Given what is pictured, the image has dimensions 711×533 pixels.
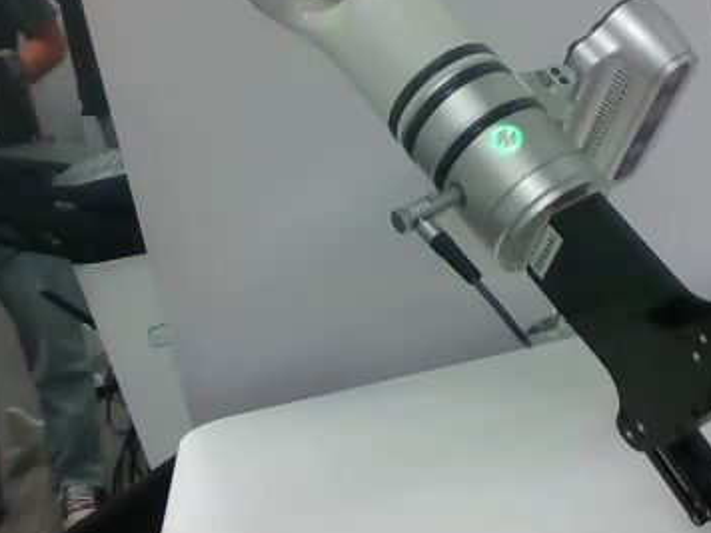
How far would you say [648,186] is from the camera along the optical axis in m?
0.802

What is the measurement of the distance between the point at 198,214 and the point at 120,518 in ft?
0.650

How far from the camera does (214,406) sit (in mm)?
825

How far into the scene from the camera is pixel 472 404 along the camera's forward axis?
722 millimetres

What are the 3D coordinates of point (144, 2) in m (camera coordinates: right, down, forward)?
(-0.131, -0.165, 0.758)

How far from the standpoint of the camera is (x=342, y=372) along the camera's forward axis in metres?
0.821

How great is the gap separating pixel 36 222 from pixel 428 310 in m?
1.006

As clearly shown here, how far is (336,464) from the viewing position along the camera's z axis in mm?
676

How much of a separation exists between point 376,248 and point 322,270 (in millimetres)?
39

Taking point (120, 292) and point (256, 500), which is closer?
point (256, 500)

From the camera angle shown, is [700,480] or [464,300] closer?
[700,480]

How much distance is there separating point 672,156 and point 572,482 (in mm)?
296

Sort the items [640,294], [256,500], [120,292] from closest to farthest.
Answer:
[640,294] → [256,500] → [120,292]

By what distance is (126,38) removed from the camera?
2.507 feet

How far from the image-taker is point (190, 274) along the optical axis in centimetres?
80.4

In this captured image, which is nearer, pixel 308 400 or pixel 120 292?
pixel 308 400

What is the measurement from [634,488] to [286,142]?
33.4cm

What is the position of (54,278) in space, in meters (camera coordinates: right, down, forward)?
(-0.489, 0.019, 1.989)

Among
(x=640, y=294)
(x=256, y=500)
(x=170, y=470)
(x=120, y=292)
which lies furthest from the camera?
(x=120, y=292)

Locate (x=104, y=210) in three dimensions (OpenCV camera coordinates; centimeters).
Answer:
(-35.2, -7.9, 171.2)

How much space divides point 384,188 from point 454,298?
3.51 inches

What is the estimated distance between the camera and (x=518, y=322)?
816mm

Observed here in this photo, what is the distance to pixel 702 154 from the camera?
79.9cm
